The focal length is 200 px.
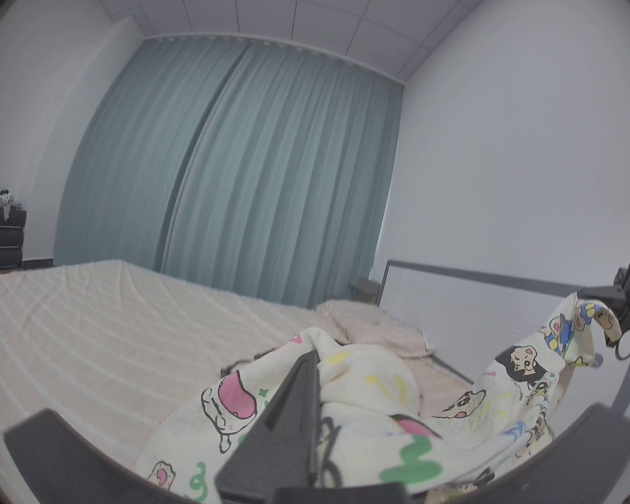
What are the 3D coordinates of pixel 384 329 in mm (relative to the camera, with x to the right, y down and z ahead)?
(323, 365, 862)

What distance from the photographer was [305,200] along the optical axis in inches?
62.67

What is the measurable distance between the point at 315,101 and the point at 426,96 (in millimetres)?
1022

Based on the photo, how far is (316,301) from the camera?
169.7 centimetres

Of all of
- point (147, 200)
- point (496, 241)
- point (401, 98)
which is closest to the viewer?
point (496, 241)

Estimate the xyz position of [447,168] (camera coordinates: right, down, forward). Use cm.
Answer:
(81.0, -51.8, 102.0)

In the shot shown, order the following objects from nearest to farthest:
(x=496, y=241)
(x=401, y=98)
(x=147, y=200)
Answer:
1. (x=496, y=241)
2. (x=147, y=200)
3. (x=401, y=98)

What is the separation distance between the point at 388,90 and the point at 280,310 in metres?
2.460

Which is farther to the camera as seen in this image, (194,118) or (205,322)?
(194,118)

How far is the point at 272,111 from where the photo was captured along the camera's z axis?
1.532 m

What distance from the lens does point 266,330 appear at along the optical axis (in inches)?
32.32

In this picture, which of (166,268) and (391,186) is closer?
(166,268)

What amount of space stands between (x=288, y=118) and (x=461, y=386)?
213.9 cm

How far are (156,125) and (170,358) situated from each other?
6.543ft

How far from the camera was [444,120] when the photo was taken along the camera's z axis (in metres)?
1.076

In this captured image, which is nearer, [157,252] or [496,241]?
[496,241]

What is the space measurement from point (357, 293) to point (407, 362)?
2.938 feet

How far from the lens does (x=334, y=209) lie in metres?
1.672

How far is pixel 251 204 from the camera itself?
4.995 ft

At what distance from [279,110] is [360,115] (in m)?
0.778

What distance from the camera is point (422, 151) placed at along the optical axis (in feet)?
4.319

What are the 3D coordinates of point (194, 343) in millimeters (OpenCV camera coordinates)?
(-397, 299, 555)

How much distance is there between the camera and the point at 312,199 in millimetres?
1617
